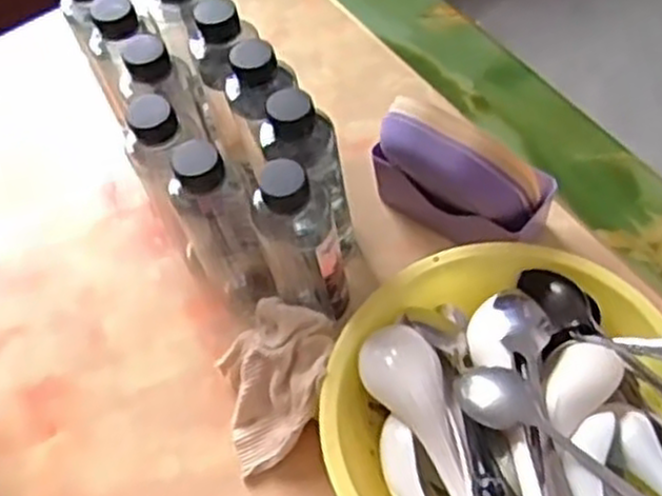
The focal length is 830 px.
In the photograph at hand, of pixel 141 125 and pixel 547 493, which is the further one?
pixel 141 125

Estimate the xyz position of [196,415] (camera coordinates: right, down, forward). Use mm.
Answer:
(-101, 126, 637)

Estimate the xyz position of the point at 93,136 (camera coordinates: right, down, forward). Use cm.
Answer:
(-22.2, -10.5, 80.4)

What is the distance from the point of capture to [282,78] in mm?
606

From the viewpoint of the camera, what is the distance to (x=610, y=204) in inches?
27.33

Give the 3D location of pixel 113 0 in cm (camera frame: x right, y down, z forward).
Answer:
(-16.1, -18.4, 63.3)

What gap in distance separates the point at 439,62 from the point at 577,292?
30.2 centimetres

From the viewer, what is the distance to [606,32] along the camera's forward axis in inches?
54.87

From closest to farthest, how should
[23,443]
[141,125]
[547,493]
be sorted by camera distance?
[547,493] < [141,125] < [23,443]

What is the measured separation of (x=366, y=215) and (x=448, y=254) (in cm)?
12.8

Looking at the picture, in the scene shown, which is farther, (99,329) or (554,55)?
(554,55)

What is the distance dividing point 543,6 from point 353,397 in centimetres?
124.3

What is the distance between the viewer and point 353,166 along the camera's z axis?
2.410 feet

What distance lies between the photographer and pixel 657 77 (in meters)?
1.315

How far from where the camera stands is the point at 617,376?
0.554 metres

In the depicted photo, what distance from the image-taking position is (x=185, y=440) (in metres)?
0.628

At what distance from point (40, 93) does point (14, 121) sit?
38 mm

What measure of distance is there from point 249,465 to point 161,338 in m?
0.135

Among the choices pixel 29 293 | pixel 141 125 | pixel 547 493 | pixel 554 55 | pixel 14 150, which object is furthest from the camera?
pixel 554 55

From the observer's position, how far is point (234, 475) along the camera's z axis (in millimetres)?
609

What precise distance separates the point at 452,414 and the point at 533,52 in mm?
1068

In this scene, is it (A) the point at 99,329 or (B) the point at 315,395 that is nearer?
(B) the point at 315,395

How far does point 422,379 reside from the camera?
557mm
